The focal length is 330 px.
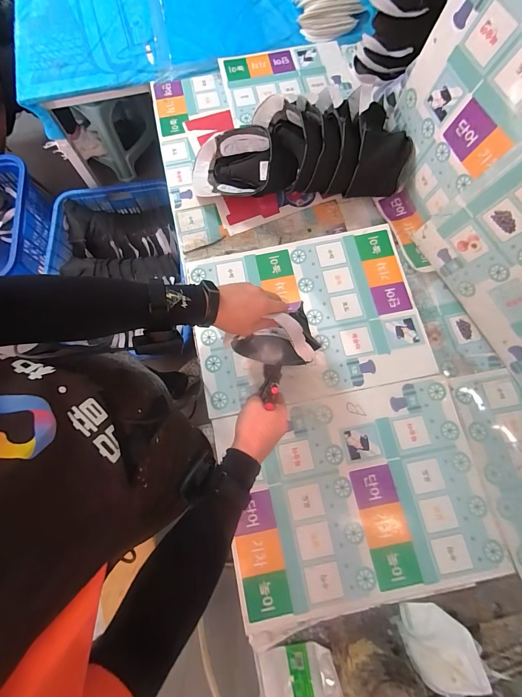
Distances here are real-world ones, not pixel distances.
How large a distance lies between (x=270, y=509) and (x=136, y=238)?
115.2 centimetres

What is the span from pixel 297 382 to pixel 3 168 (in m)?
1.575

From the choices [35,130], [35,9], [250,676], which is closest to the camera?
[250,676]

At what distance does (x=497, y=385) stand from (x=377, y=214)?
0.498 meters

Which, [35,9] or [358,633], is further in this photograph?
[35,9]

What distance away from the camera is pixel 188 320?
0.465 meters

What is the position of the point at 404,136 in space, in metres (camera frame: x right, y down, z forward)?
(0.337, -0.509, 0.745)

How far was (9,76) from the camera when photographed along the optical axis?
106.3 centimetres

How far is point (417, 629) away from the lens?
67.2 cm

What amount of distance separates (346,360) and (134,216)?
1.181 metres

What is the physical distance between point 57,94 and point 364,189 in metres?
0.978

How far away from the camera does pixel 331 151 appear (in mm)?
837

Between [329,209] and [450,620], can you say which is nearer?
[450,620]

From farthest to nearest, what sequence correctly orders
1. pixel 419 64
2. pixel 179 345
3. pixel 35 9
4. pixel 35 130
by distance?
pixel 35 130 > pixel 35 9 > pixel 419 64 > pixel 179 345

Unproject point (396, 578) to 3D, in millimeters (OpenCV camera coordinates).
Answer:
(261, 441, 713)

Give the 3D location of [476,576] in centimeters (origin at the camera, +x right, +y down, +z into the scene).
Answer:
(41.6, 43.5, 72.2)

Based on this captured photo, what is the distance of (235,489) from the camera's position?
0.474 metres

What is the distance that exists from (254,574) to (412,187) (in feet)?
3.105

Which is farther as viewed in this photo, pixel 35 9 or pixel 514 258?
pixel 35 9

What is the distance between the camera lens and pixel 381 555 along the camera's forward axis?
28.44 inches

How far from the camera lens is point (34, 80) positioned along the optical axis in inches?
34.98

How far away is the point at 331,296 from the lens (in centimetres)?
80.9

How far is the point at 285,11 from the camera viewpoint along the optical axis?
0.981 m
